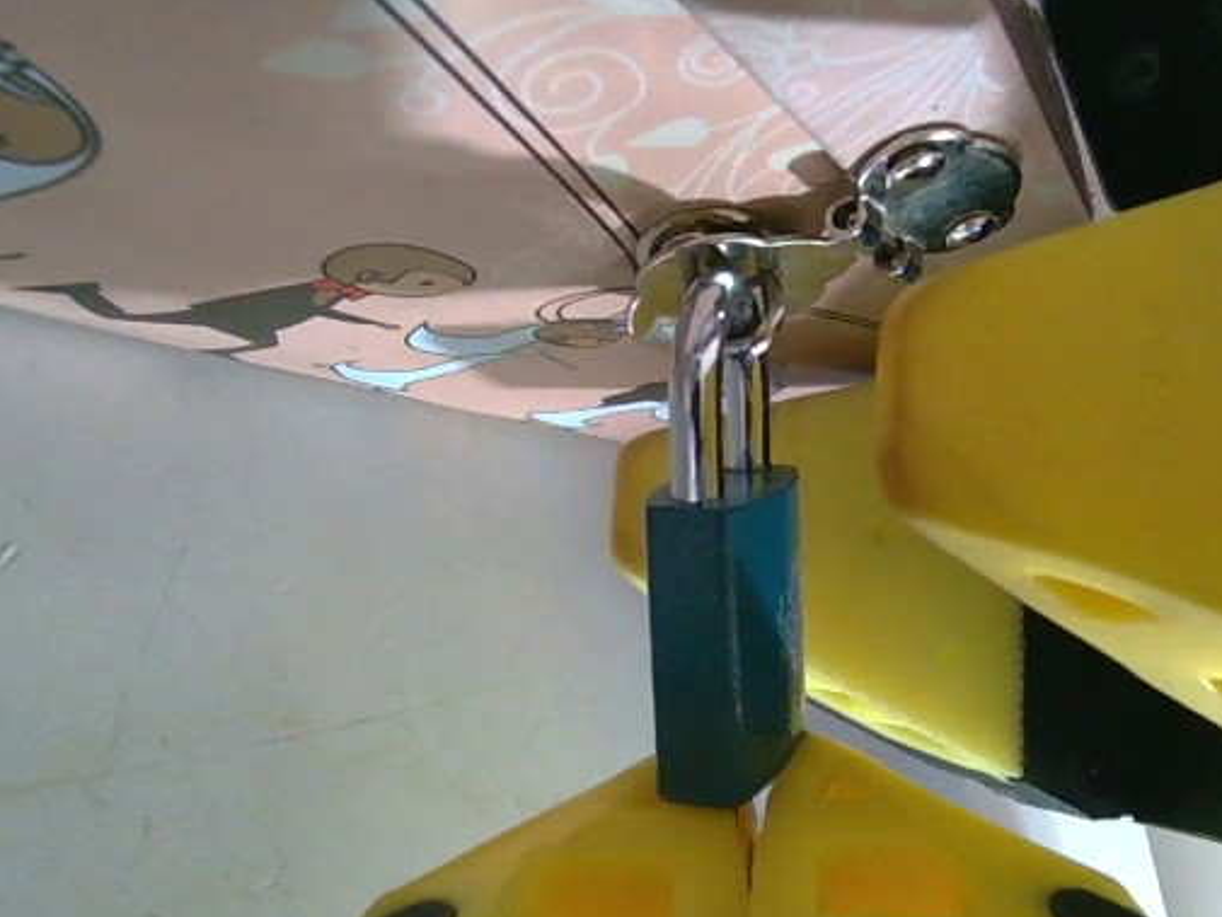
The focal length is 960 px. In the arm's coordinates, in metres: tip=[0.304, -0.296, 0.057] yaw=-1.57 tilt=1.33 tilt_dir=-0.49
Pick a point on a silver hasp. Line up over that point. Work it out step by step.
Silver hasp: pixel (729, 260)
Spot straight below the gripper: (435, 834)
Offset right in the image ≈ -0.036 m, ignoring height (the point only appears right of the landing spot because of the viewpoint)
Offset up in the image ≈ 0.033 m
Image right, in the arm's axes = (cos(yaw), sin(yaw)) = (cos(-1.57), sin(-1.57)) = (0.001, -1.000)
Image up, in the arm's axes = (-sin(yaw), cos(yaw)) = (1.000, 0.001)
Move = offset right × image right + offset up × image up = -0.036 × (0.001, -1.000) + 0.033 × (1.000, 0.001) = (0.033, 0.036) m
Target = tip + move = (0.304, -0.296) + (0.033, 0.036) = (0.337, -0.260) m
Length of the move = √(0.033² + 0.036²) = 0.049 m
Already lined up (within 0.02 m)? 0.049 ≥ 0.02, so no
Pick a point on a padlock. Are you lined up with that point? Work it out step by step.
Padlock: pixel (727, 635)
Spot straight below the gripper: (435, 834)
Offset right in the image ≈ -0.023 m, ignoring height (the point only appears right of the landing spot because of the viewpoint)
Offset up in the image ≈ 0.006 m
Image right, in the arm's axes = (cos(yaw), sin(yaw)) = (cos(-1.57), sin(-1.57)) = (0.001, -1.000)
Image up, in the arm's axes = (-sin(yaw), cos(yaw)) = (1.000, 0.001)
Move = offset right × image right + offset up × image up = -0.023 × (0.001, -1.000) + 0.006 × (1.000, 0.001) = (0.006, 0.023) m
Target = tip + move = (0.304, -0.296) + (0.006, 0.023) = (0.310, -0.273) m
Length of the move = √(0.006² + 0.023²) = 0.024 m
Lined up (within 0.02 m)? 0.024 ≥ 0.02, so no
